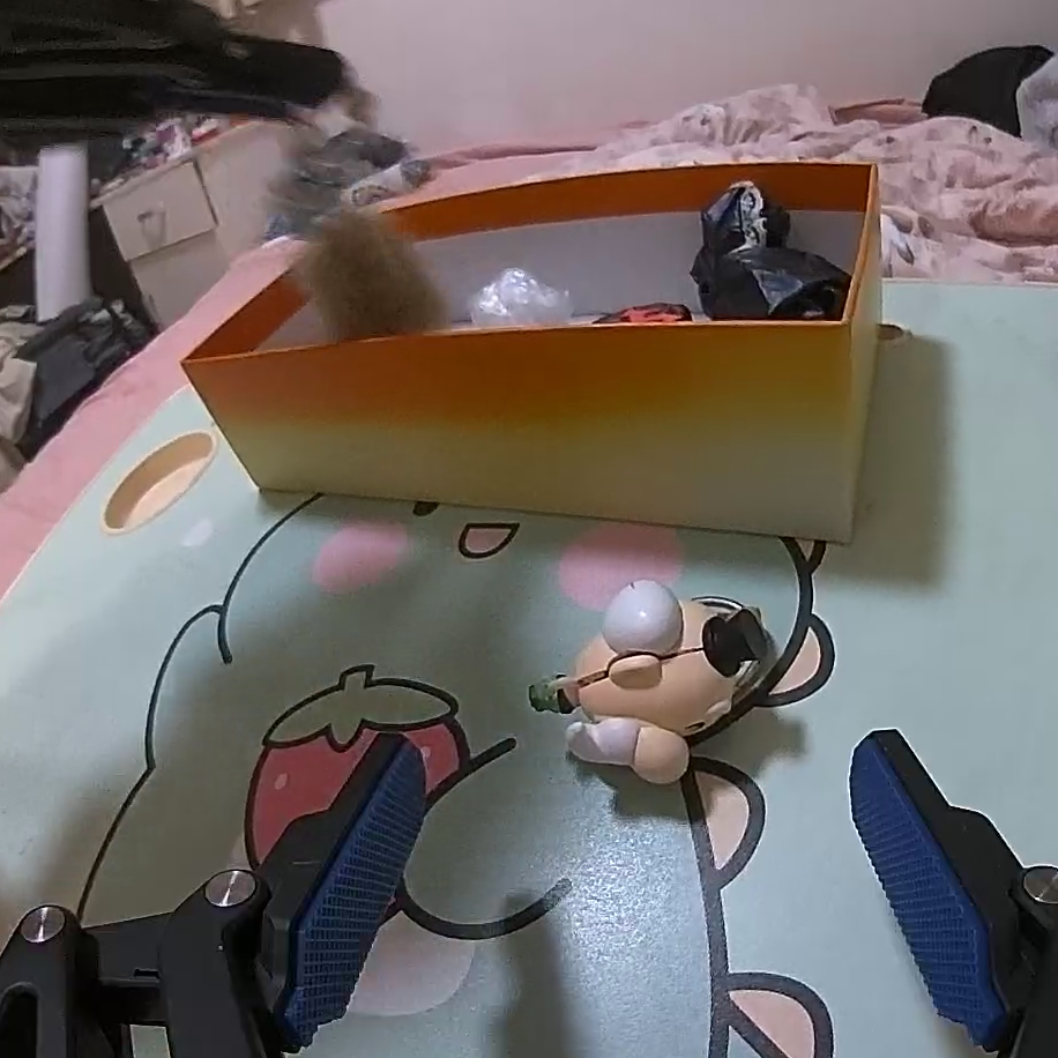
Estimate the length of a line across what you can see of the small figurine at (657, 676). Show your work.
True size: about 4.4 cm
Opposite edges: (580, 759), (728, 600)
Apparent size = sqrt((728 - 580)^2 + (759 - 600)^2) = 217 px
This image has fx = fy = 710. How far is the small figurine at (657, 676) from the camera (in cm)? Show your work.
Depth = focal length * true size / apparent size = 710 * 4.4 / 217 = 14.4 cm
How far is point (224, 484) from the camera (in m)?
0.295
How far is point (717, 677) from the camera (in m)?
0.139
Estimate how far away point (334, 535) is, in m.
0.246
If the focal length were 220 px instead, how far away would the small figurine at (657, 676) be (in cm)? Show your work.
Depth = focal length * true size / apparent size = 220 * 4.4 / 217 = 4.5 cm
